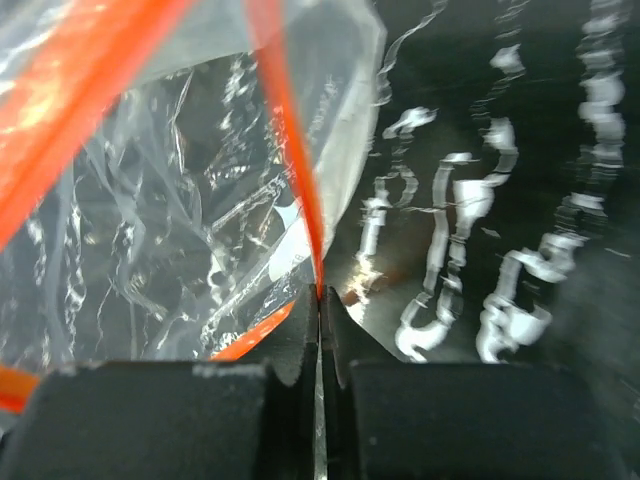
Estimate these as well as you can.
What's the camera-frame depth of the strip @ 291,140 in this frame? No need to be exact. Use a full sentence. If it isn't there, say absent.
The camera sees the strip @ 291,140 at a depth of 222 millimeters.

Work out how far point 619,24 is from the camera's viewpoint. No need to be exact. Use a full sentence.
Point 619,24 sits 155 millimeters from the camera.

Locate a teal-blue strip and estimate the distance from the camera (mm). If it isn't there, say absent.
absent

